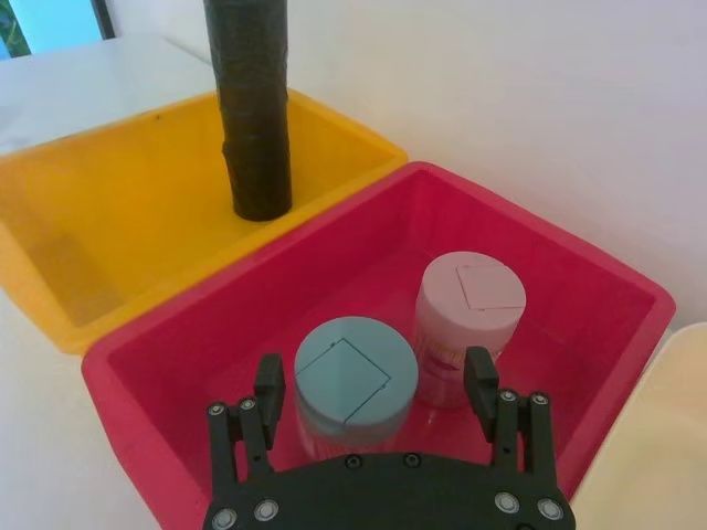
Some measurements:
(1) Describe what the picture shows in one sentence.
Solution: A black gripper reaches over a pinkish-red bin holding two lidded jars, beside a yellow bin with a black cylinder over it, on a white surface against a pale wall.
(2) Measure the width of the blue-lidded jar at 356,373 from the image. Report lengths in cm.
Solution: Maybe 4.7 cm.
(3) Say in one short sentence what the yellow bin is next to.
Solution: The yellow bin is next to a red bin.
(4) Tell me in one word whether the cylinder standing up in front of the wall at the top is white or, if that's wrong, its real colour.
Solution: Black.
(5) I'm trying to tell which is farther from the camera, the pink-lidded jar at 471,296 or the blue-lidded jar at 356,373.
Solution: The pink-lidded jar is deeper.
